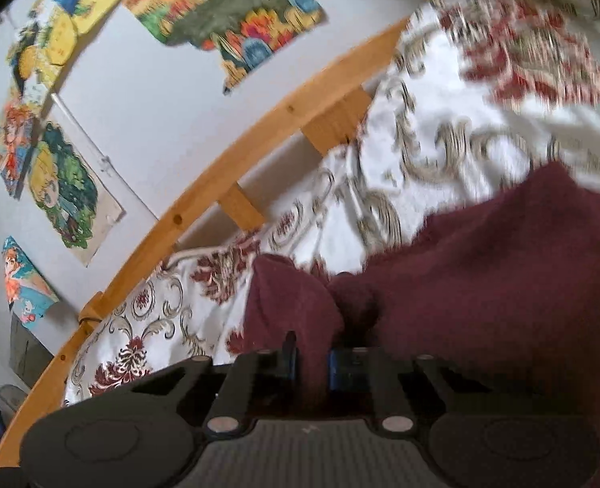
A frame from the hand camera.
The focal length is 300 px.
Which of the surface at (368,113) and the white wall seen at (156,108) is at the front, depth-wise? Use a full sentence. Between the surface at (368,113) and the white wall seen at (156,108), the one more in the foreground is the surface at (368,113).
Which of the surface at (502,72) and the surface at (134,58) is at the front, depth-wise? Use a full sentence. Between the surface at (502,72) and the surface at (134,58), the one more in the foreground is the surface at (502,72).
Which of the surface at (65,265) and the surface at (316,52) is at the front, depth-wise? Use a full sentence. Between the surface at (65,265) and the surface at (316,52), the one more in the foreground is the surface at (316,52).
